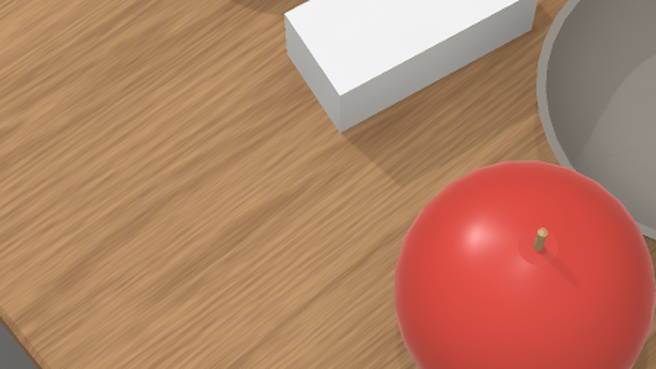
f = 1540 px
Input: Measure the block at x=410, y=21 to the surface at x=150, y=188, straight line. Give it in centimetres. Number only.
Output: 9.7
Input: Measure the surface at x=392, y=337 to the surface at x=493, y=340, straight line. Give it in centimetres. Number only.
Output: 6.8
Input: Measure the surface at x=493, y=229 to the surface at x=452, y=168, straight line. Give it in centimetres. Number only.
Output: 8.3
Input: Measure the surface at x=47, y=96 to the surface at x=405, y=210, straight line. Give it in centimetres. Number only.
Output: 12.2
